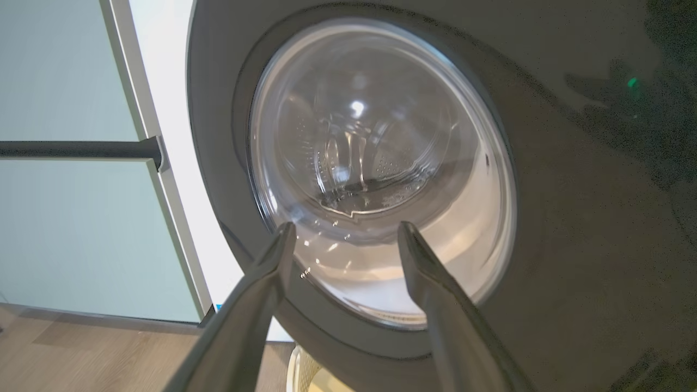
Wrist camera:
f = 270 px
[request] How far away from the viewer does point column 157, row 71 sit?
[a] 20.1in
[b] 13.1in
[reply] b
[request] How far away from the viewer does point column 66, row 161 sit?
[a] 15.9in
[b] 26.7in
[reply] a
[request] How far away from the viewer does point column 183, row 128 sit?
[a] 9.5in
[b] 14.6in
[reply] b
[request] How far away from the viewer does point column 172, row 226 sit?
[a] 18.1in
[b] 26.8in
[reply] a
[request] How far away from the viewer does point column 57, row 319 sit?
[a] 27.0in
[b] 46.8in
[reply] a
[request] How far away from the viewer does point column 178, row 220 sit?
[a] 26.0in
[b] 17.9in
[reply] b
